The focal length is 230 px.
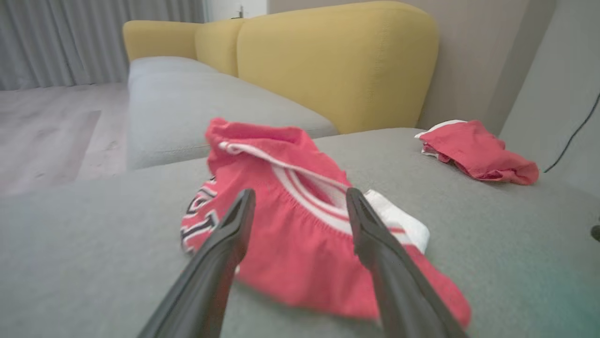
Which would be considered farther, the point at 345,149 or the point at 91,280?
the point at 345,149

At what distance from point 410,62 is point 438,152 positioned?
39.9cm

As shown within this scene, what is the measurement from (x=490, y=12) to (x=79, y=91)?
3.287 meters

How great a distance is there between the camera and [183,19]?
112.80 inches

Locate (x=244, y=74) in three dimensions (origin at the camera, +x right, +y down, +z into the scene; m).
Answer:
(-0.341, -0.642, 1.399)

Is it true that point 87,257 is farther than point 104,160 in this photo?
No

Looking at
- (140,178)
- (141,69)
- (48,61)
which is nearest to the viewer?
(140,178)

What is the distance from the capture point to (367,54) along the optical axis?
64.1 cm

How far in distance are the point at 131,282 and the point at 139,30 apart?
277.9 cm

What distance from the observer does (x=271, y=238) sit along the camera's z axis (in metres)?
0.161

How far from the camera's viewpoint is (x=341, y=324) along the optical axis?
157mm

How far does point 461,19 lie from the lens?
26.76 inches

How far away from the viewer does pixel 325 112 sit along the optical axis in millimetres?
817

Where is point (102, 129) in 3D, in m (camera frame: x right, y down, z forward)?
(-1.280, -0.321, 1.438)

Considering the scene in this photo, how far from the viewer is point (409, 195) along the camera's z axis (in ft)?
0.971

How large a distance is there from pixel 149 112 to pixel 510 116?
1181 millimetres

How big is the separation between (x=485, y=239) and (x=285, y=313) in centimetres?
23.1

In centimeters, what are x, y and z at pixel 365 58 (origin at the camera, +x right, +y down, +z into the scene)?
(18.6, -34.4, 64.8)

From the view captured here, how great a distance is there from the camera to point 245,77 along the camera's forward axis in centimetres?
139.4

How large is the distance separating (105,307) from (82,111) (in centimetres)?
228.9

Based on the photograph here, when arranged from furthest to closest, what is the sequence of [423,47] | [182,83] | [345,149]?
[182,83], [423,47], [345,149]

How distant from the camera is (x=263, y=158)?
7.17 inches

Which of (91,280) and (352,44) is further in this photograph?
(352,44)
